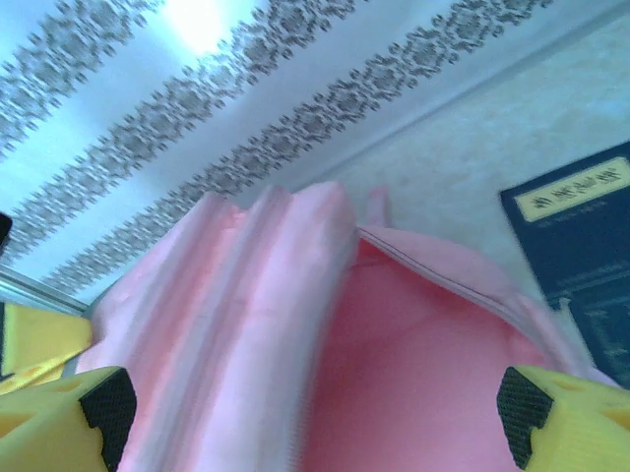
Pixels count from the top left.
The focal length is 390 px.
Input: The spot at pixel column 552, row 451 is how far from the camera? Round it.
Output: Estimated at 7 cm.
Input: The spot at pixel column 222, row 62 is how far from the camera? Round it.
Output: Estimated at 50 cm.
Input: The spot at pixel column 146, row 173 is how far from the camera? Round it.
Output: Estimated at 63 cm.
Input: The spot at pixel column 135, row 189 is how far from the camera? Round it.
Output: Estimated at 65 cm.
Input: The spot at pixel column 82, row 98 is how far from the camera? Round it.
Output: Estimated at 53 cm.
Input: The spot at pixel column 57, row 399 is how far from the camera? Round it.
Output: Estimated at 7 cm.
